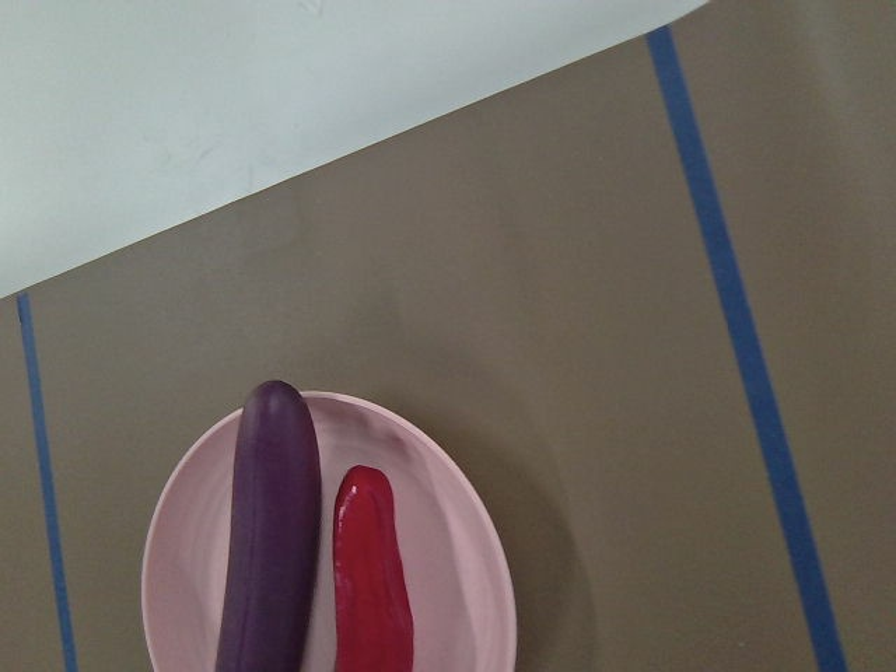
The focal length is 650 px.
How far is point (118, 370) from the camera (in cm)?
38.6
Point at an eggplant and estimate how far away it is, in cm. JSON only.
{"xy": [275, 517], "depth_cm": 27.6}
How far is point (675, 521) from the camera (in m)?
0.27
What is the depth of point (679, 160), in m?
0.27
